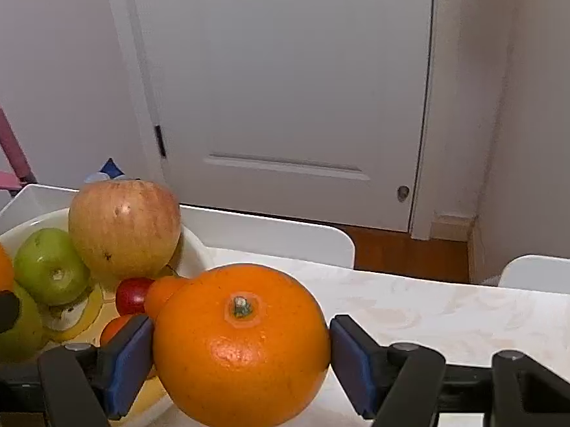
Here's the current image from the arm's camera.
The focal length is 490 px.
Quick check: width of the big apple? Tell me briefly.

About 7cm.

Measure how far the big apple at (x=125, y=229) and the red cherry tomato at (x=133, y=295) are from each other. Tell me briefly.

About 5cm apart.

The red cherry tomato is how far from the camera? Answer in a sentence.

That's 30cm.

